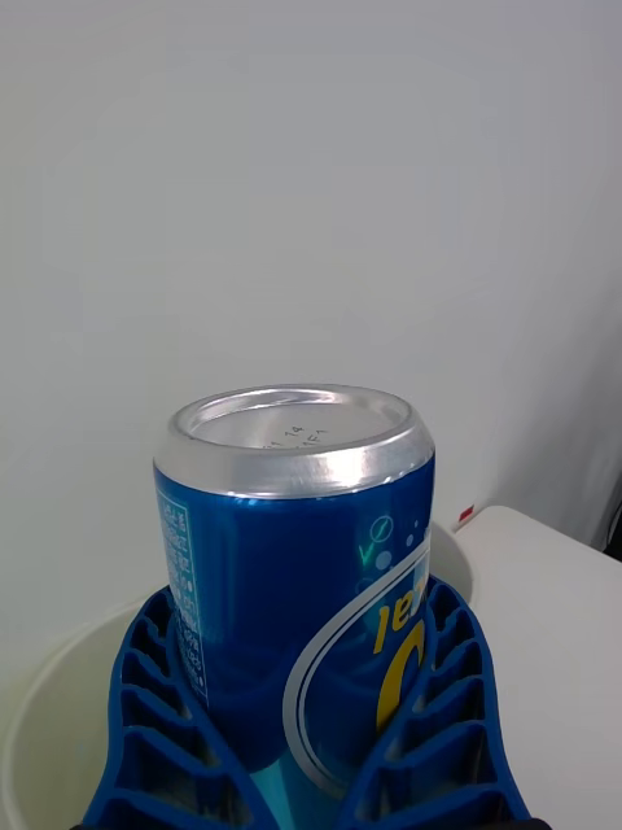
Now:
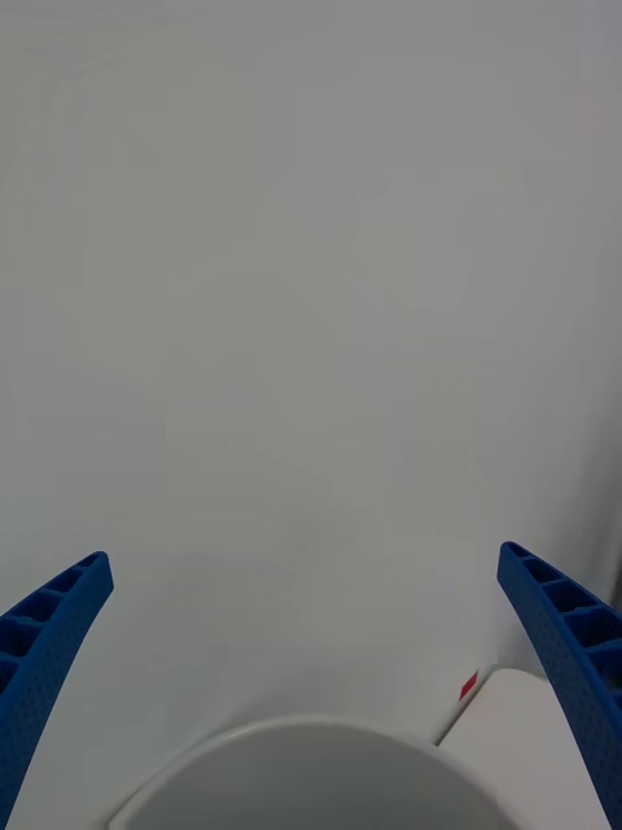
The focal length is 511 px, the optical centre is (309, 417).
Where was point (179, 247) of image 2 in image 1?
[300, 279]
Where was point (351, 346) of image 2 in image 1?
[380, 307]
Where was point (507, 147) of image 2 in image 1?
[488, 165]
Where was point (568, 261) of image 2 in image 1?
[546, 220]
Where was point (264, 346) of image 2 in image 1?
[336, 315]
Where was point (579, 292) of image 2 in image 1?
[559, 238]
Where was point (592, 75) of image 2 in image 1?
[569, 83]
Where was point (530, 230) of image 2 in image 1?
[509, 209]
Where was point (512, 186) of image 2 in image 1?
[493, 187]
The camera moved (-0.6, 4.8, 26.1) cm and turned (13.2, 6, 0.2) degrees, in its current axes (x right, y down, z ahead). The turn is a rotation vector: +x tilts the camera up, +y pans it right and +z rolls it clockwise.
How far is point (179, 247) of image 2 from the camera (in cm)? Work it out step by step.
Same point in image 1: (300, 279)
Lens distortion: small
Without the rotation = (300, 279) rotated by (-13.2, -6, -0.2) degrees = (247, 400)
Parallax in y = 400 - 247 = 153 px
Pixels from centre = 400 - 417 = -17 px
Depth = (focal length * move down - pixels from centre * move ahead) / parallax = (511 * 4.8 - (-17) * 26.1) / 153 = (2452.8 - (-443.7)) / 153 = 2896.5 / 153 = 18.9 cm
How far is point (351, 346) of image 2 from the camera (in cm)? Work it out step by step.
Same point in image 1: (380, 307)
Lens distortion: small
Without the rotation = (380, 307) rotated by (-13.2, -6, -0.2) degrees = (325, 427)
Parallax in y = 427 - 346 = 81 px
Pixels from centre = 427 - 417 = 10 px
Depth = (focal length * move down - pixels from centre * move ahead) / parallax = (511 * 4.8 - 10 * 26.1) / 81 = (2452.8 - 261) / 81 = 2191.8 / 81 = 27.1 cm
